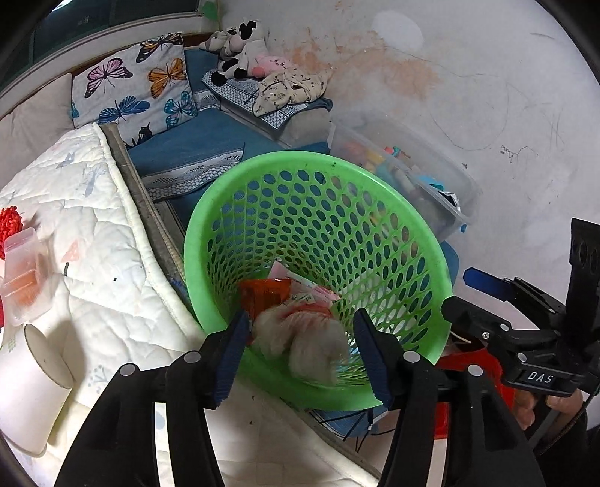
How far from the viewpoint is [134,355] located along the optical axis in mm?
110

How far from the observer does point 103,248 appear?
0.143 meters

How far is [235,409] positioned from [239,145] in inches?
33.54

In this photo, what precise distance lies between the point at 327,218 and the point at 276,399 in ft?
0.860

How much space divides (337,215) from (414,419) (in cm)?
29.9

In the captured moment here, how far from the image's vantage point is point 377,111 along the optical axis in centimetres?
68.2

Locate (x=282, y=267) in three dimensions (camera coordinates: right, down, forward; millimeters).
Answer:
(-28, 21, 390)

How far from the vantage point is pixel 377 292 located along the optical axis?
1.060 feet

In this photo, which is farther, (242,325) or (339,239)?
(339,239)

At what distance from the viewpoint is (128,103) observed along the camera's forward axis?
583 mm

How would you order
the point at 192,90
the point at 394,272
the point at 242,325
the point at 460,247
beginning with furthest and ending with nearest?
the point at 192,90 > the point at 460,247 > the point at 394,272 > the point at 242,325

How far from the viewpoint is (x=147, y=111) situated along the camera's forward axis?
66.9 cm

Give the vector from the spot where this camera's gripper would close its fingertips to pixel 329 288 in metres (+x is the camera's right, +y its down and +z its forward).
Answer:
(0.056, 0.026, 0.286)

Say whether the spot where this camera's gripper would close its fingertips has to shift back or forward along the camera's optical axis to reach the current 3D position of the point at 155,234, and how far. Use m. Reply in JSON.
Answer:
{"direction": "forward", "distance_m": 0.044}

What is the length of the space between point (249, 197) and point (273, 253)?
0.486ft

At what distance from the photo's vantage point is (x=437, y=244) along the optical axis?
0.243m

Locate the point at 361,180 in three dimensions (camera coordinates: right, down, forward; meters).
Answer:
(0.080, -0.096, 0.279)

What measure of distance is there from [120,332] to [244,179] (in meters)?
0.178

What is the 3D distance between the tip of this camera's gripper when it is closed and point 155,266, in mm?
112

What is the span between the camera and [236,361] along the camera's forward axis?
90 mm

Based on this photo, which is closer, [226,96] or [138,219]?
[138,219]

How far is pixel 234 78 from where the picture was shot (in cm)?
80.3

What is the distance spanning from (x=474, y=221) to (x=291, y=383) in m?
0.525

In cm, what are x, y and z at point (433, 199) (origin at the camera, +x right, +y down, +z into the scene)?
(29.6, -12.4, 43.8)

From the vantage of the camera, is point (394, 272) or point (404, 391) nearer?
point (404, 391)

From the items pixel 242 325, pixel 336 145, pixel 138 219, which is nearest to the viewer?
pixel 242 325

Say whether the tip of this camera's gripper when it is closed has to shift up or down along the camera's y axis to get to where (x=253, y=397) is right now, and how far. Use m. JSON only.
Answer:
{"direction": "down", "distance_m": 0.050}
